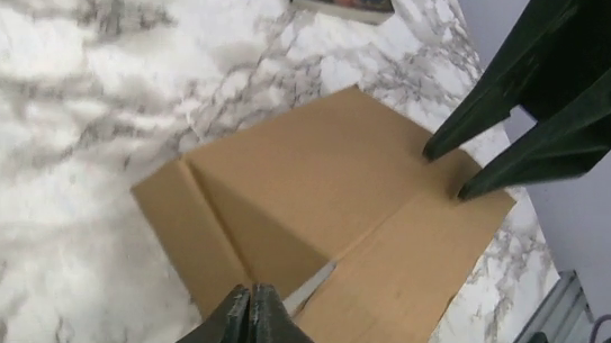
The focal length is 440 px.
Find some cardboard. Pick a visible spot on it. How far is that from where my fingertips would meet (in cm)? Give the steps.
Where the fingertips would meet: pixel (251, 293), depth ≈ 14.9 cm
Cardboard: pixel (320, 204), depth ≈ 20.7 cm
Forward = object depth - fingertip depth = 20.7 - 14.9 = 5.8 cm
Right of the fingertips ≈ 2.9 cm
Down from the fingertips ≈ -3.5 cm
Total distance = √(forward² + right² + down²) = √(5.8² + 2.9² + (-3.5)²) = 7.4 cm
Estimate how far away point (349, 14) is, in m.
0.433
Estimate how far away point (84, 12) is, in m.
0.252
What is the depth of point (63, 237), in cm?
21.6
